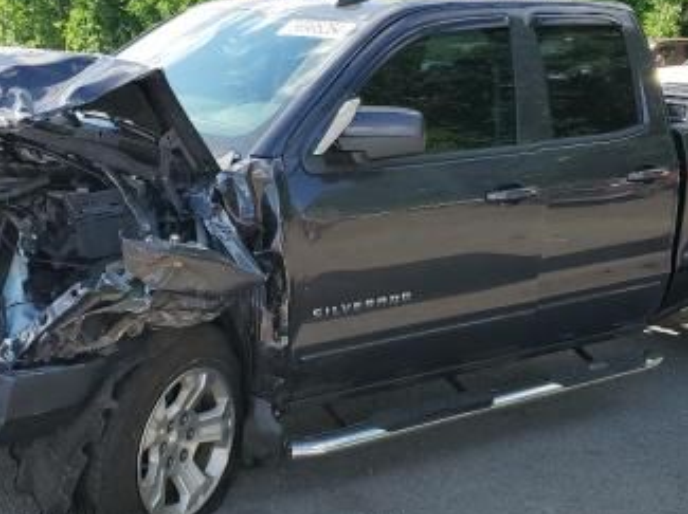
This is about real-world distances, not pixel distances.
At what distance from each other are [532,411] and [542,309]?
77cm

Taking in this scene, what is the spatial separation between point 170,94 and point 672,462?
2810 millimetres

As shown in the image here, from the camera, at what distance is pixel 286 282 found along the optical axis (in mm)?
4375

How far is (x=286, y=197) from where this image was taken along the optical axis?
14.2ft

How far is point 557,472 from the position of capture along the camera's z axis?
516cm

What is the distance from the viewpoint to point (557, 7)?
18.0 feet

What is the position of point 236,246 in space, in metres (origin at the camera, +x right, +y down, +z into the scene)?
(-0.37, -0.04, 4.19)

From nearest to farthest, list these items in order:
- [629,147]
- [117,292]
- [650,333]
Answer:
[117,292], [629,147], [650,333]

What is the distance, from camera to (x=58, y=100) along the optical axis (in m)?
3.72

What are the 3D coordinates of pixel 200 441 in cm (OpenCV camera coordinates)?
(-51, 65, 429)

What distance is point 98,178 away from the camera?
4.03 m

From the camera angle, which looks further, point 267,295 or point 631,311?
point 631,311

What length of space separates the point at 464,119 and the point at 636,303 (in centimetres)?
147

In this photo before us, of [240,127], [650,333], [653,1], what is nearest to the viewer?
[240,127]

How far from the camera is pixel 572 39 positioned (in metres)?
5.54

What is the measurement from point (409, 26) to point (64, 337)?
1.97m

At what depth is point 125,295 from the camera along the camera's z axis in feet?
12.3

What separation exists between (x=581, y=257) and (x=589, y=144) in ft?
1.64

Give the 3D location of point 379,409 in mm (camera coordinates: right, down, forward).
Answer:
(167, 711, 5702)

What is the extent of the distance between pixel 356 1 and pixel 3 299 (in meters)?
2.04

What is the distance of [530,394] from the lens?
520 centimetres

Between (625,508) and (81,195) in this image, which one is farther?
(625,508)

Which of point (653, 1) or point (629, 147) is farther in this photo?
point (653, 1)
